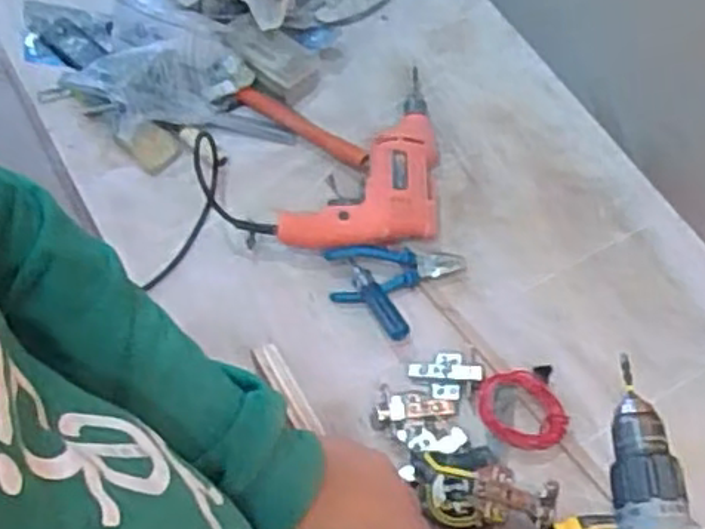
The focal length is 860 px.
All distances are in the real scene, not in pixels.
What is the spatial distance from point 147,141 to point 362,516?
2.197 ft

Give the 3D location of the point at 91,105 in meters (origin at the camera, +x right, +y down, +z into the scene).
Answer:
(-0.329, -0.200, 1.105)

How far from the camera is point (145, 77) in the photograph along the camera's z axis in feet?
3.53

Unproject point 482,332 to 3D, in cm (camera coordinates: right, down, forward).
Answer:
(14.6, 7.6, 96.4)

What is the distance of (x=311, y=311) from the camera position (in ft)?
3.21

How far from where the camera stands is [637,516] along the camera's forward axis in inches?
24.68

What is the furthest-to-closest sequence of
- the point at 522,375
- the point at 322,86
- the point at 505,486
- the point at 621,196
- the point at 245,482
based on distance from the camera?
the point at 322,86 → the point at 621,196 → the point at 522,375 → the point at 505,486 → the point at 245,482

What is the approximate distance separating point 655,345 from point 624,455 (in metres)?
0.31

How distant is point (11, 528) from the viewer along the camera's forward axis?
0.866 feet

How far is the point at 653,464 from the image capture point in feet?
2.11

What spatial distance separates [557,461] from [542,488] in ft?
0.13

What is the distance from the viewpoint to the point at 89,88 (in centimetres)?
109.1

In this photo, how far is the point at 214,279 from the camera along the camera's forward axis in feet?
3.30

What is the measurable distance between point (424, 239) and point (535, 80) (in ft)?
0.93

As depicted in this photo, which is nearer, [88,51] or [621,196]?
[621,196]

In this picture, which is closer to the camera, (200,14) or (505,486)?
(505,486)

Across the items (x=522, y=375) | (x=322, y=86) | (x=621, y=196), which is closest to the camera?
(x=522, y=375)

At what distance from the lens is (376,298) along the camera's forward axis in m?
0.96

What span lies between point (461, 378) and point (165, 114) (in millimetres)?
483

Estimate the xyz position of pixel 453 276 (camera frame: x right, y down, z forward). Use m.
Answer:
(0.115, 0.013, 0.971)

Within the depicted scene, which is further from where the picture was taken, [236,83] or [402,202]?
[236,83]

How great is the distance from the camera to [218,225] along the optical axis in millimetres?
1009
